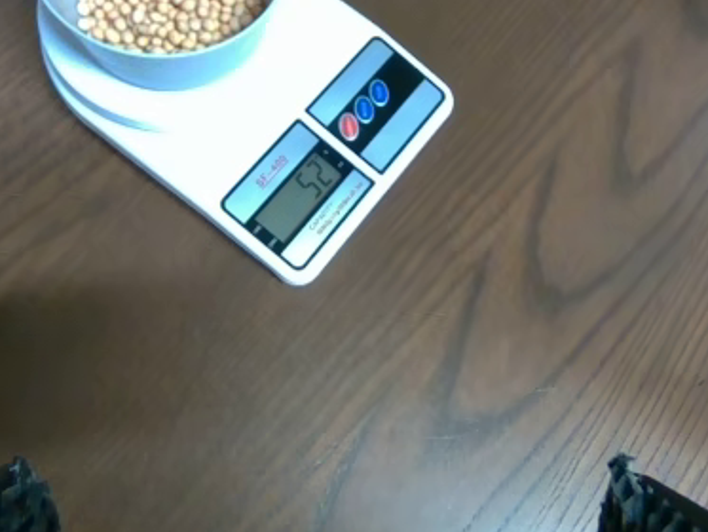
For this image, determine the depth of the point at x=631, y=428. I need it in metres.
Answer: 0.341 metres
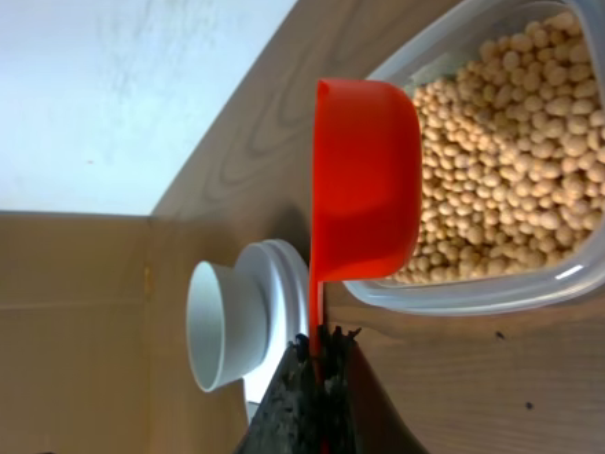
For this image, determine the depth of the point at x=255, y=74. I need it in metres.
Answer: 0.562 metres
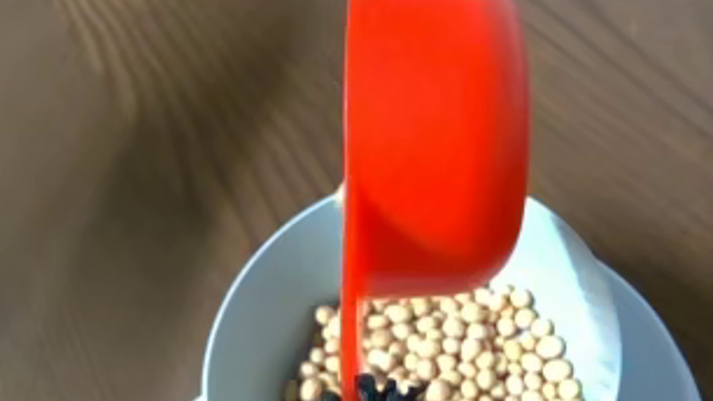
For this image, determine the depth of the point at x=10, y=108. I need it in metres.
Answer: 0.492 metres
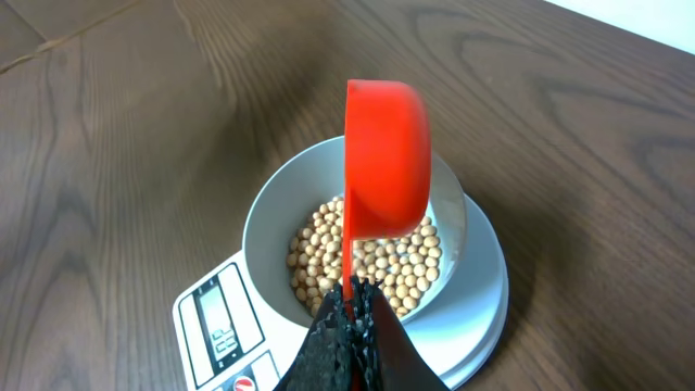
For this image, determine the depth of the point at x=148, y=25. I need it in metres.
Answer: 0.636 metres
